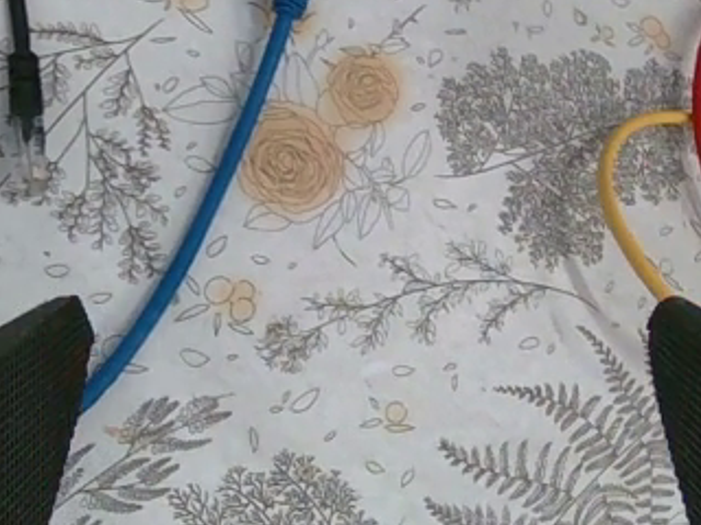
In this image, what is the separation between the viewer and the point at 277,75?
0.326 metres

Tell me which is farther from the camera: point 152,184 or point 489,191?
point 489,191

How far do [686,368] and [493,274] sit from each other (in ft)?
0.703

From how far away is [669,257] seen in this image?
374mm

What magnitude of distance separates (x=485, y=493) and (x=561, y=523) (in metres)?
0.032

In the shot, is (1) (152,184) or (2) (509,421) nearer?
(1) (152,184)

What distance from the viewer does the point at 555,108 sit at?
368 mm

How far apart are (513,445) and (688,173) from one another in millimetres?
141

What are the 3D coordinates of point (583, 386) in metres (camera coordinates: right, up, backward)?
(0.086, -0.045, -0.349)

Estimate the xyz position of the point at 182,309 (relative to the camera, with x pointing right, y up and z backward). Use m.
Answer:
(-0.052, -0.014, -0.301)

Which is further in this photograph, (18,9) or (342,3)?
(342,3)

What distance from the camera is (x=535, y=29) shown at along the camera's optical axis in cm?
37.1

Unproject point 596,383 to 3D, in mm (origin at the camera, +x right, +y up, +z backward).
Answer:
(92, -45, -351)

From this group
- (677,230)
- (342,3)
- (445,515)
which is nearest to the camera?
(445,515)

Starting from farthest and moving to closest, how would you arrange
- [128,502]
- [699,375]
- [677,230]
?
[677,230], [128,502], [699,375]

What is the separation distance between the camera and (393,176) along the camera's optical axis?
0.336 m

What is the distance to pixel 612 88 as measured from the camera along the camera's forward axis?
380 mm

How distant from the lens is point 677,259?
0.376 m

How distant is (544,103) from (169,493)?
200 mm

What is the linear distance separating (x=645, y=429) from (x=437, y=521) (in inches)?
3.64

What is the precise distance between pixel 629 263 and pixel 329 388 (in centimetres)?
13.4

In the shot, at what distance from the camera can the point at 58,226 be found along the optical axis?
0.291m

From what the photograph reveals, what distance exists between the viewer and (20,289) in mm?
285
